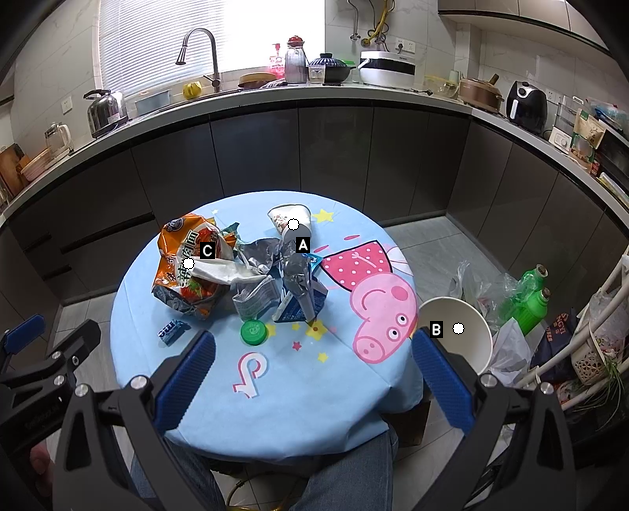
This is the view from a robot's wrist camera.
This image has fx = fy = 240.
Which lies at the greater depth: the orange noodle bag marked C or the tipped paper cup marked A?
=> tipped paper cup
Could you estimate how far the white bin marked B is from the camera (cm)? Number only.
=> 48.5
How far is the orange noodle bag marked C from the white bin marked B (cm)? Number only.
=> 56.5
